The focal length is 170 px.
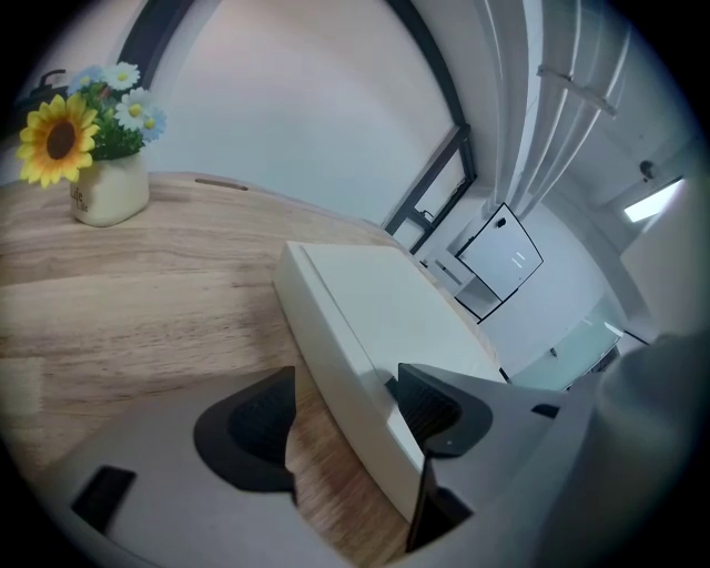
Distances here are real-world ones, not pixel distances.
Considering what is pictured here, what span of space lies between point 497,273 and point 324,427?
264.4 cm

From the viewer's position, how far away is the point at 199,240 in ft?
0.51

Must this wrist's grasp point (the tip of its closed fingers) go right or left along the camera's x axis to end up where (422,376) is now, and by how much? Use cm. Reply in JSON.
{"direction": "right", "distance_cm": 2.6}

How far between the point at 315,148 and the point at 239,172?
349 mm

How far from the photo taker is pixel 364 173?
2.886ft

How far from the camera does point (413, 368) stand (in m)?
0.08

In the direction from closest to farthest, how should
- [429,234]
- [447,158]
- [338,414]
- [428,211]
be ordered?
[338,414] < [447,158] < [428,211] < [429,234]

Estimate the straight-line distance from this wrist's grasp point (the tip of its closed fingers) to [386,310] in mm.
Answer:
44

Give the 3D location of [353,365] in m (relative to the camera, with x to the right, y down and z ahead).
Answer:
(0.001, 0.053, 0.106)

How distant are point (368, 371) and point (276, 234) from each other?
0.25 metres

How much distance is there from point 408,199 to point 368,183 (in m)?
0.49

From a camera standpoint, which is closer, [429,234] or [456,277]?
[456,277]

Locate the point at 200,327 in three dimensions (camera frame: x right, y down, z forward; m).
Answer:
(-0.119, 0.033, 0.102)

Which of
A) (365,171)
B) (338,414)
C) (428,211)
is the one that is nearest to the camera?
(338,414)

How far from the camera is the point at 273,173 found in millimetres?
602

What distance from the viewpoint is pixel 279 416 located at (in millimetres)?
65

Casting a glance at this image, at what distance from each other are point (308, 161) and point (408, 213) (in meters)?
0.99

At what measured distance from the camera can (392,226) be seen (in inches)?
55.60

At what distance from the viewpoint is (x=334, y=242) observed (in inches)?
14.23

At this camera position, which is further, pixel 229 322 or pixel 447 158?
pixel 447 158

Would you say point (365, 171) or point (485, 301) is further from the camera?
point (485, 301)

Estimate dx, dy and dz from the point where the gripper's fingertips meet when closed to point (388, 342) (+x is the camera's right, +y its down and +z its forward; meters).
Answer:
(0.019, -0.014, 0.002)

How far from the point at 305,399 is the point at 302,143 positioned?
2.807ft

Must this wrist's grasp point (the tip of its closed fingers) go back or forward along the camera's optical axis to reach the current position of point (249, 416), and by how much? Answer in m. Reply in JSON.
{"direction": "back", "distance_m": 0.063}

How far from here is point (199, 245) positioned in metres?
0.15

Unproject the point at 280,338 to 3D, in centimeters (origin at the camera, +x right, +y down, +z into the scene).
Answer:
(-6.4, 4.7, 13.8)

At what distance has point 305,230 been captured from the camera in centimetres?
33.0
